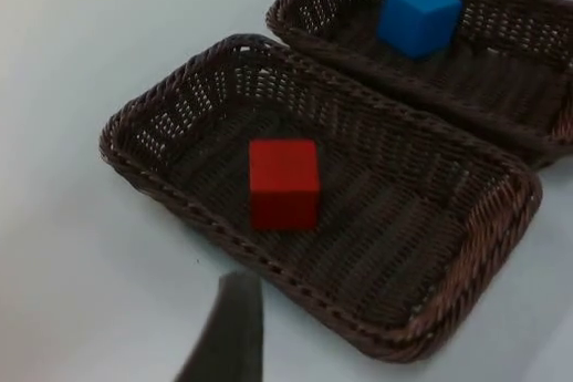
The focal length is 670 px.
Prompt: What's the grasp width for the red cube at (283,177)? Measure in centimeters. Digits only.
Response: 4.9

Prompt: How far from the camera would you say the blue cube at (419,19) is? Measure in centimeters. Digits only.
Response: 61.0

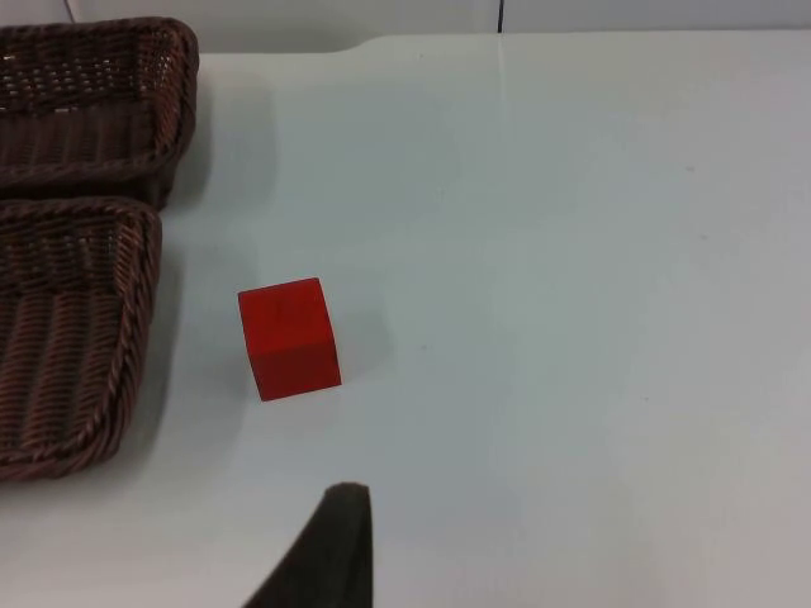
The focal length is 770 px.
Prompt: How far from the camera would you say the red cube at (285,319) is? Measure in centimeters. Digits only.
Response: 44.1

